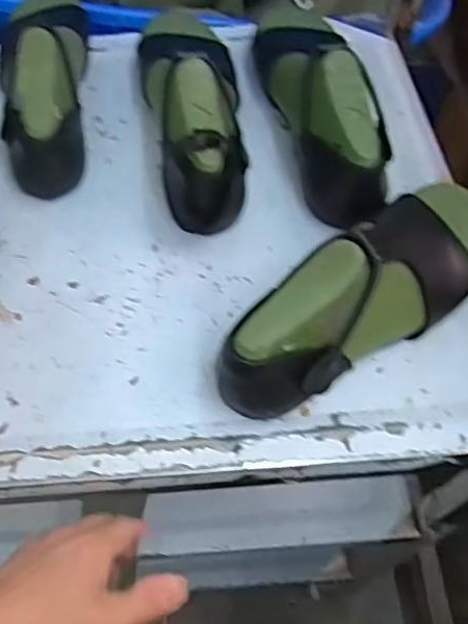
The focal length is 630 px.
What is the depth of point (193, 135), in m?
0.481
